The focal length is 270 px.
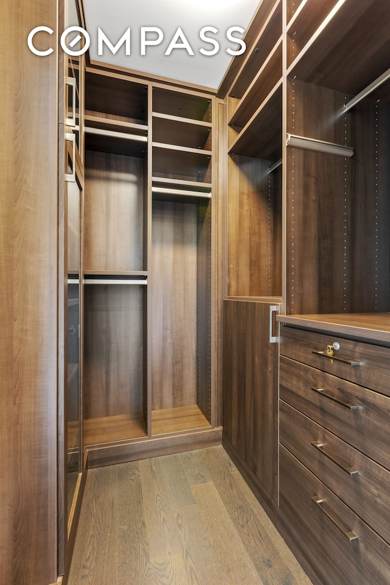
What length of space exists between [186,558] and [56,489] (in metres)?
0.61

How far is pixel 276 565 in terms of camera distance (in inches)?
41.2

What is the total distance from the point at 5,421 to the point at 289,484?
3.57 feet

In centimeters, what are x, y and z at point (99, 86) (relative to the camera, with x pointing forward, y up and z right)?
(165, 126, -58)

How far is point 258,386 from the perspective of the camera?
138 cm

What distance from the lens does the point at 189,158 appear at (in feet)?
6.31

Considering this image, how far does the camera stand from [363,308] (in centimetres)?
129

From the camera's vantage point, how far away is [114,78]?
1.59 meters

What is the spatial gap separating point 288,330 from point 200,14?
1768 mm

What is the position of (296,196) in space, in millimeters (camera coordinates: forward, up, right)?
(1208, 429, 454)

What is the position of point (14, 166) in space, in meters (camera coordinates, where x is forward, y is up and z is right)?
(0.87, 0.41, -0.58)

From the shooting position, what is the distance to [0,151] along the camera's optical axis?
855mm

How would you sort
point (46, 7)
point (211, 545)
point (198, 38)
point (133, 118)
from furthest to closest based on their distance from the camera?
1. point (133, 118)
2. point (198, 38)
3. point (211, 545)
4. point (46, 7)

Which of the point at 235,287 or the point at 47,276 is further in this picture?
the point at 235,287

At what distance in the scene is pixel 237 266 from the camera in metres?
1.85

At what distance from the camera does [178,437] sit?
1.78 metres

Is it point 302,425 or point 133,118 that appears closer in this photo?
point 302,425

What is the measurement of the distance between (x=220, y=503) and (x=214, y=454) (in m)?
0.40

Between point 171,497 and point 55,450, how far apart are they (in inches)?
32.3

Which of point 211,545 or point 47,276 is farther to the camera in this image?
point 211,545

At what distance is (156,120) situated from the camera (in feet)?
5.73

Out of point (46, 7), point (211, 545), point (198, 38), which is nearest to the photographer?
point (46, 7)

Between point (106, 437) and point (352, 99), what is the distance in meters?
2.31
